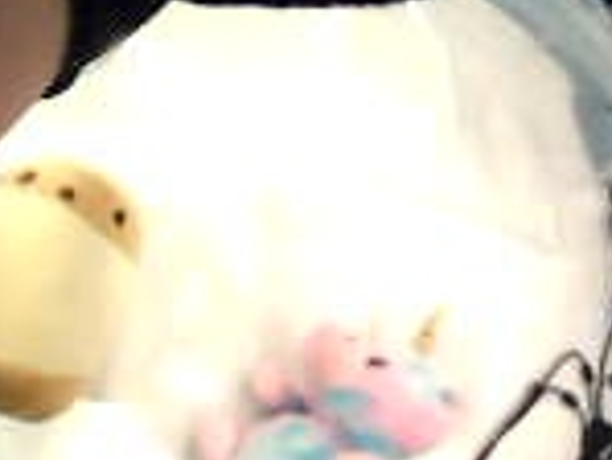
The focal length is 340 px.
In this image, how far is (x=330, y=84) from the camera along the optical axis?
0.873ft

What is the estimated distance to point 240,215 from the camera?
0.684ft

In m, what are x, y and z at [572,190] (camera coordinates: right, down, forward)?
(0.319, -0.067, 0.327)

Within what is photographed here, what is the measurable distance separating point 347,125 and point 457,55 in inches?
8.03

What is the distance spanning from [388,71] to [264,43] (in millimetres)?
112

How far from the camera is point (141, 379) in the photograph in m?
0.161

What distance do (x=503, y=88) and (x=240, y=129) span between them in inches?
12.59

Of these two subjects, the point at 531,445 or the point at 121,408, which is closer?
the point at 121,408

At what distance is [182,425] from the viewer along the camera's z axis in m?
0.158

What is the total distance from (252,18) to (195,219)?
7.79 inches

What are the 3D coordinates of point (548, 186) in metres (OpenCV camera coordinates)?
(0.271, -0.064, 0.320)

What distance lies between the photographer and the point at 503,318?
26.3 cm

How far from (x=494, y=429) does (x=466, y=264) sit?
5.75 inches

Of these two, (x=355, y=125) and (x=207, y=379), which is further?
(x=355, y=125)

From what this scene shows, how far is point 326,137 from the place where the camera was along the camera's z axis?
0.247 meters

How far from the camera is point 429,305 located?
23.8 centimetres

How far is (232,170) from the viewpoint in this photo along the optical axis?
0.217 m

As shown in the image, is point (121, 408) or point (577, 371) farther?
point (577, 371)

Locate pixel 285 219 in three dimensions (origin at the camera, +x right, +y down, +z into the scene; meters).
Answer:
(-0.013, -0.007, 0.216)

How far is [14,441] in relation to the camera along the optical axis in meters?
0.126

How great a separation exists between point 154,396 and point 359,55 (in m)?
0.314
